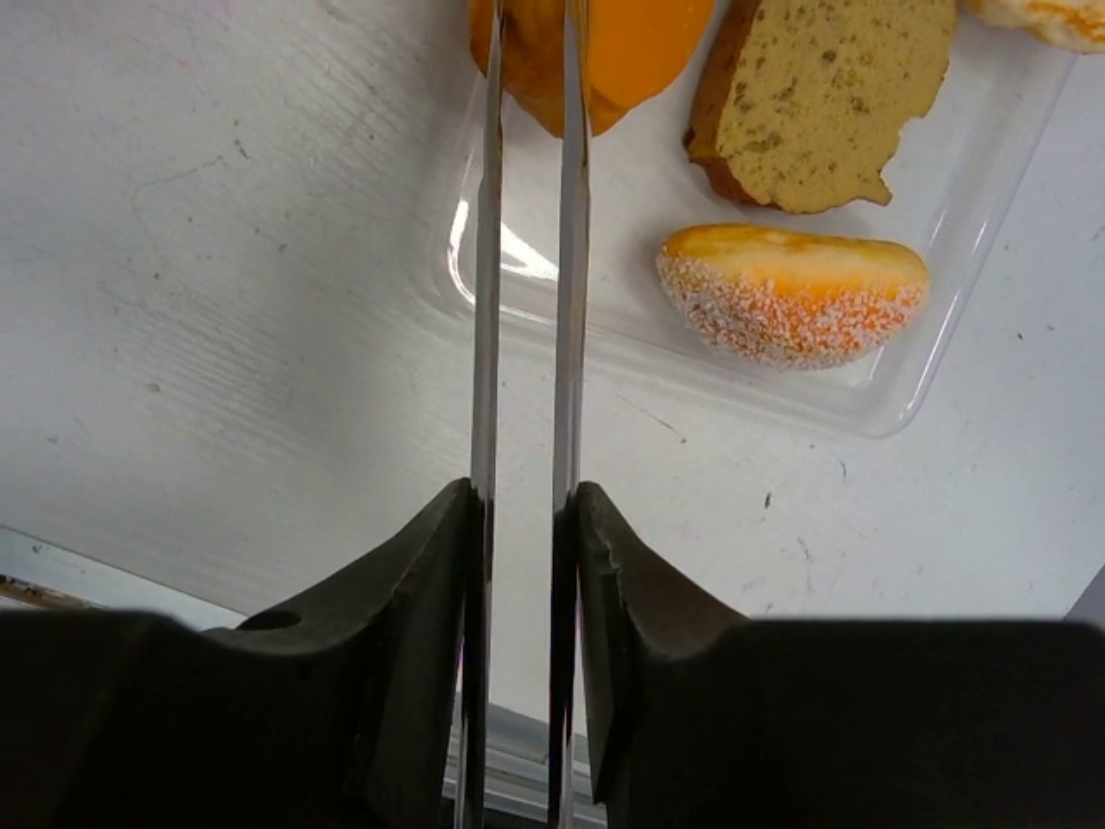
Judging from the image, the orange pastry @ 791,301 is about 9.9cm long.
A string stretched from the brown slice @ 812,87 to the orange pastry @ 791,301 would measure 8.5cm.
The orange pastry @ 791,301 is roughly 4.9cm across.
